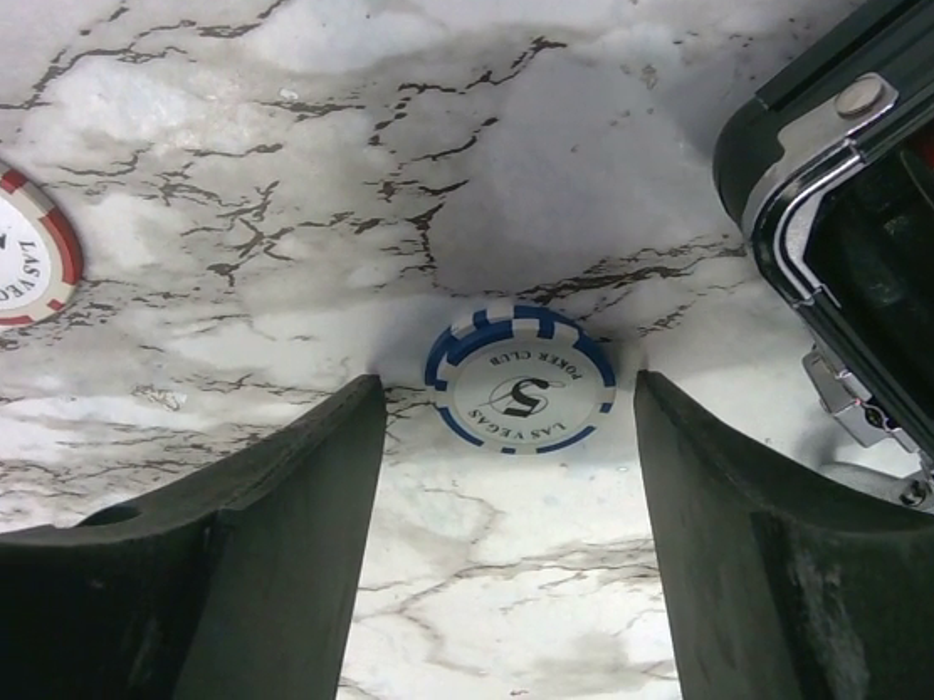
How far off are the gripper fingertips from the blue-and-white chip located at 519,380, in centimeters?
0.4cm
